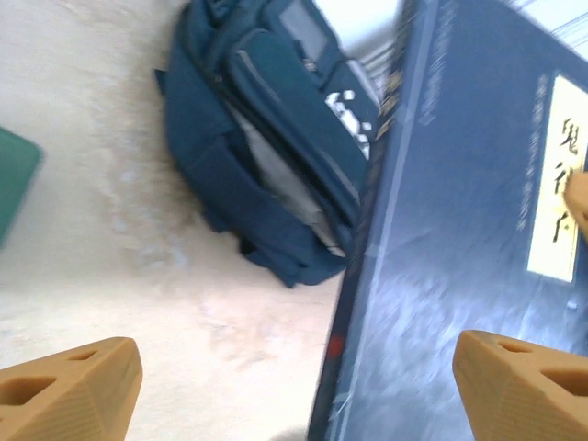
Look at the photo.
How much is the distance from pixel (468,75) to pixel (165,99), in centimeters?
24.2 cm
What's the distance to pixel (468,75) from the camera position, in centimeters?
14.1 cm
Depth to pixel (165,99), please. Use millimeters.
301 mm
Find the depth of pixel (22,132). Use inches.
8.6 in
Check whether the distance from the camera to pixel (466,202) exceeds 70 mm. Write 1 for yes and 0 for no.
1
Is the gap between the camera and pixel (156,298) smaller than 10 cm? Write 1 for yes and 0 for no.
0
